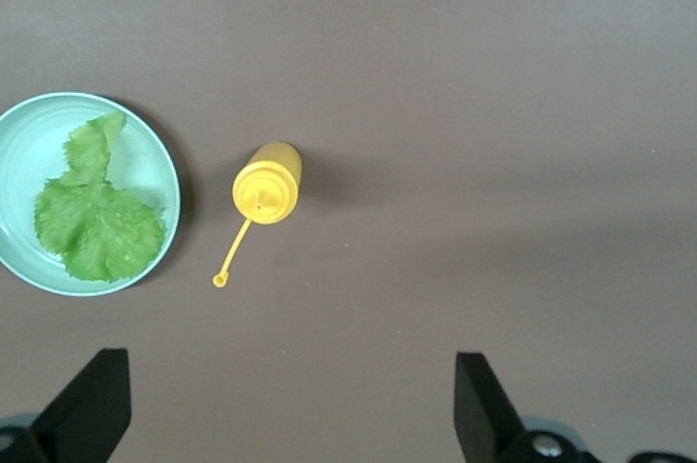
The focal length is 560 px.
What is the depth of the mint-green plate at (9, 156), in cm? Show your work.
True span ≈ 19.9 cm
Edge pixels: (75, 92), (75, 296)
Span in the image = 296 − 92 = 204 px
Depth = focal length × true span / span in the image = 560 × 19.9 / 204 = 54.6 cm
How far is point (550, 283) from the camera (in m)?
0.57
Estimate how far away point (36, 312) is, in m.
0.57
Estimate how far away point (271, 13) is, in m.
0.52
